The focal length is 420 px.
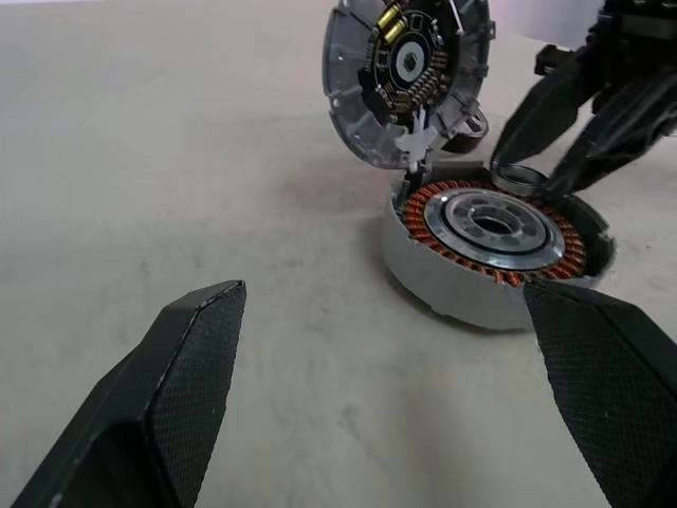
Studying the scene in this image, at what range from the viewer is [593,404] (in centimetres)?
7.5

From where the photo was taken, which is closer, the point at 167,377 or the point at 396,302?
the point at 167,377

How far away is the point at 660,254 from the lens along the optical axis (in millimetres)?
206

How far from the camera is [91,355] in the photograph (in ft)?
0.44

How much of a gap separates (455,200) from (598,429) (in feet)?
0.39

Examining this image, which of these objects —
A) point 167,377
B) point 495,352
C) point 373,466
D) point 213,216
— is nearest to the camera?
point 167,377

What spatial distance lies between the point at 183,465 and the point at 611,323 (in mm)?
75

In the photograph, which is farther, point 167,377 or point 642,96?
point 642,96

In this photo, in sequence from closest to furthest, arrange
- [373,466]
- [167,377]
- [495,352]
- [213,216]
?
1. [167,377]
2. [373,466]
3. [495,352]
4. [213,216]

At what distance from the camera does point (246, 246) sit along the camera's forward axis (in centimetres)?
18.5

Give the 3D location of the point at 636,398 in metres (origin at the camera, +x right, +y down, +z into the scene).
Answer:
(0.046, 0.022, 0.064)

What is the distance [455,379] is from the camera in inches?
5.51

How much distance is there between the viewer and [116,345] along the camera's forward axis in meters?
0.14

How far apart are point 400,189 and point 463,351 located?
71 millimetres

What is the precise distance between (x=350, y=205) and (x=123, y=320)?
11.8 centimetres

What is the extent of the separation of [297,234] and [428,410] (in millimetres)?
100

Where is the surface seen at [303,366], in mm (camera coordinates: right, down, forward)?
(-13, 36, 139)

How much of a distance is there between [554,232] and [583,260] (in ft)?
0.05

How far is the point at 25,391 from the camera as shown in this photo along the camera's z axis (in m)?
0.12

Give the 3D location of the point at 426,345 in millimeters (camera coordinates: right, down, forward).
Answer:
(31, 31, 150)

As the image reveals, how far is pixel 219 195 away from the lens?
0.21 meters

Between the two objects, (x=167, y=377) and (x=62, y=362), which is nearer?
(x=167, y=377)

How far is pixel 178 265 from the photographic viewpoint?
0.17 metres
